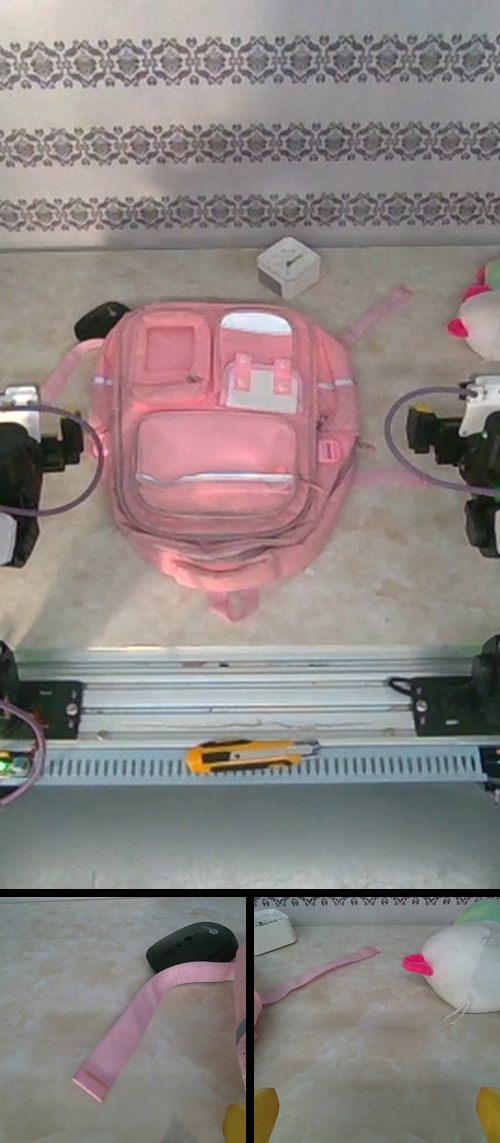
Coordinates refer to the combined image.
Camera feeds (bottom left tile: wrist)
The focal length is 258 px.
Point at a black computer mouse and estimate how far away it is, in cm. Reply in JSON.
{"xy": [192, 945], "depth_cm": 25.0}
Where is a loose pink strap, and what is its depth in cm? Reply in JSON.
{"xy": [139, 1023], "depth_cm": 21.7}
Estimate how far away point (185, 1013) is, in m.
0.222
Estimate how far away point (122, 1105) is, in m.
0.169
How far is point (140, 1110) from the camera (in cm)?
16.6
